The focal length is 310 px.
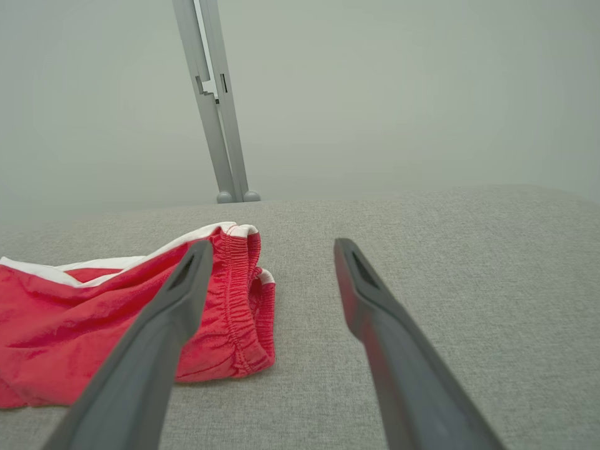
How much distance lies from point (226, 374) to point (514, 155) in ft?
2.372

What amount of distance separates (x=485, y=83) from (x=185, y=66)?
22.34 inches

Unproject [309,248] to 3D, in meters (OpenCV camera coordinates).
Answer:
(0.010, 0.025, 0.328)

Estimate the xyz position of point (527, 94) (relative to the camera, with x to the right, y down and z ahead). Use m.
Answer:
(0.420, -0.243, 0.613)

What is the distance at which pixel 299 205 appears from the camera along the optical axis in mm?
412

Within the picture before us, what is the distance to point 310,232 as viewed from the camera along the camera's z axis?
352 mm

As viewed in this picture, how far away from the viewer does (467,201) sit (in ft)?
1.301

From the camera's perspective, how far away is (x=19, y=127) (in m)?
0.641

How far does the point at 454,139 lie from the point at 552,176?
23.7cm

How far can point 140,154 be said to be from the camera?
0.682 metres

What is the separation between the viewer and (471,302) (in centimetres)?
26.1

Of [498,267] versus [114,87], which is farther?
[114,87]

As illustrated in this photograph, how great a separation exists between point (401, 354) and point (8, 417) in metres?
0.279

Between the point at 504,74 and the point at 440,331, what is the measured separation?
56.6 centimetres

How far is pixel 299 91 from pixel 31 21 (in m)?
0.550

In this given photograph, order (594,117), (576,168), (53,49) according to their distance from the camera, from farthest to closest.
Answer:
(576,168) → (594,117) → (53,49)

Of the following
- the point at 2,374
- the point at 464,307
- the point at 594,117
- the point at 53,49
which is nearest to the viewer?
the point at 2,374

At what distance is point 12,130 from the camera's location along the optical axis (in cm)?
64.4

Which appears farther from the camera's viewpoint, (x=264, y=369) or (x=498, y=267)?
(x=498, y=267)

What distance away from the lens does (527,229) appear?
0.342 metres

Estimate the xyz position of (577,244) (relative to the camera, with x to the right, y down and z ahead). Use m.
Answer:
(0.262, 0.019, 0.318)

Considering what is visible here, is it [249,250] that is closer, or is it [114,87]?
[249,250]

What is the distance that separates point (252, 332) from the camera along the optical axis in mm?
199
